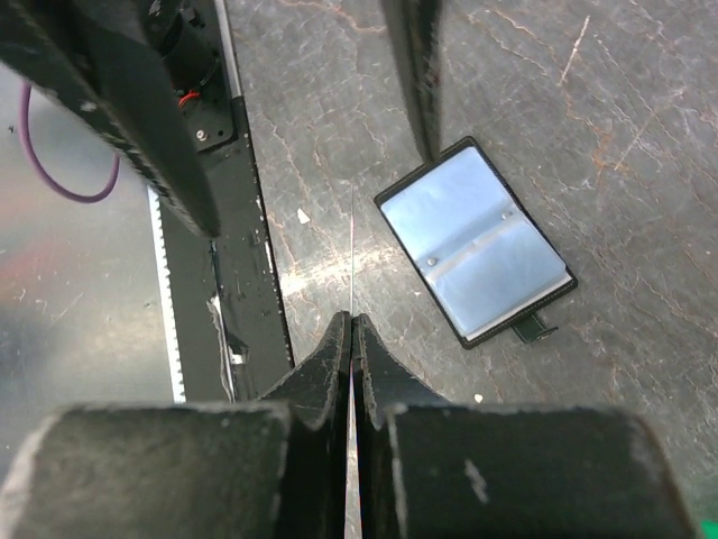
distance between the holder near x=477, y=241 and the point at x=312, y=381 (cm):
30.1
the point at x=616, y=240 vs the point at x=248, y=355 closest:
point at x=616, y=240
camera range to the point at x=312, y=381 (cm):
8.9
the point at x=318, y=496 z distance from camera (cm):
5.5
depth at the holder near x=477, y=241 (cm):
36.6
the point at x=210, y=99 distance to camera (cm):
47.0
